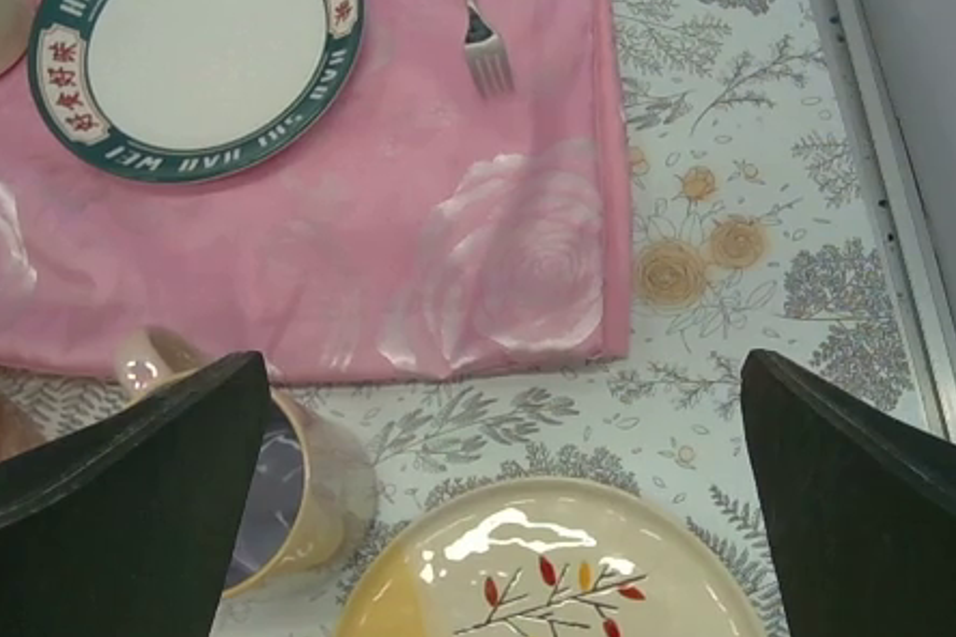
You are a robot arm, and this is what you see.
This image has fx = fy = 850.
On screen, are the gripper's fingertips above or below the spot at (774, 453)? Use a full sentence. The gripper's fingertips appear above the spot at (774, 453) in the camera image.
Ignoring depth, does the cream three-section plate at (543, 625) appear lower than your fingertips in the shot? Yes.
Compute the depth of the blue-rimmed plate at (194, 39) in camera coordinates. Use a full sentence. Relative to the camera, the blue-rimmed plate at (194, 39) sits at a depth of 50.4 centimetres.
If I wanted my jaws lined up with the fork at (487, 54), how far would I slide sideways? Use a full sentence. Laterally, the fork at (487, 54) lies away from the gripper tips by 1.2 centimetres left.
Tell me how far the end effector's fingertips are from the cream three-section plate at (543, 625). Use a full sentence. From the end effector fingertips to the cream three-section plate at (543, 625) it is 28.9 centimetres.
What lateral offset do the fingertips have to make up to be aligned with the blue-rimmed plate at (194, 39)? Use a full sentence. Centering the tool tip on the blue-rimmed plate at (194, 39) calls for a sideways translation of 18.8 centimetres left.
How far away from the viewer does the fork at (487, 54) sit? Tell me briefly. The depth of the fork at (487, 54) is 49.0 centimetres.
